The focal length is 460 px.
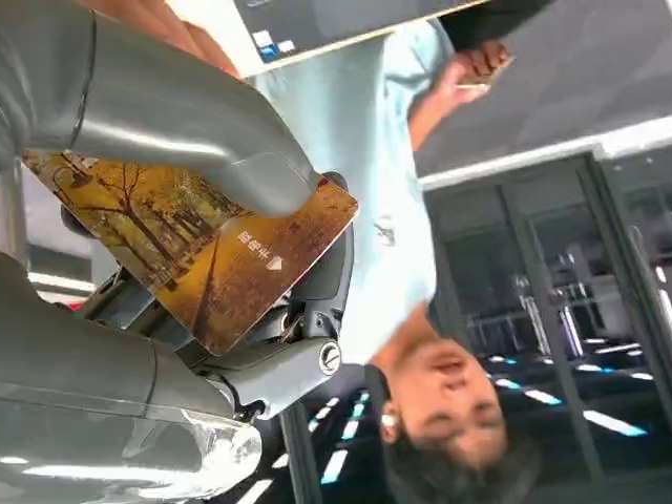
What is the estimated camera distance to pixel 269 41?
1.805ft

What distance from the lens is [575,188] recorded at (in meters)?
3.85

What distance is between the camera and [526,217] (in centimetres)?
386.8

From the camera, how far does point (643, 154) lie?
3.77 meters

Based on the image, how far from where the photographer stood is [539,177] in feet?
12.85

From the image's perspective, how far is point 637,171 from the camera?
12.314 feet

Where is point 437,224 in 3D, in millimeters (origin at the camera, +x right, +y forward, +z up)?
(859, 3991, 238)

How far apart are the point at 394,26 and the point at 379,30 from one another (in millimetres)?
18

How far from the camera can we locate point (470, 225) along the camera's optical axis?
12.915 feet

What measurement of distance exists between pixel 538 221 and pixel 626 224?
60.7cm

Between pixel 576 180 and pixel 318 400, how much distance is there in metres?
2.75

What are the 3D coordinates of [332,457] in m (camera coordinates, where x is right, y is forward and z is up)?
(-0.034, 3.436, -1.561)

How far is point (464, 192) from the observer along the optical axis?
4010mm

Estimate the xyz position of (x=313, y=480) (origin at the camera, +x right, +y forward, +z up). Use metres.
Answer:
(-0.171, 3.313, -1.682)

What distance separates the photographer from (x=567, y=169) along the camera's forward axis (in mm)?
3887
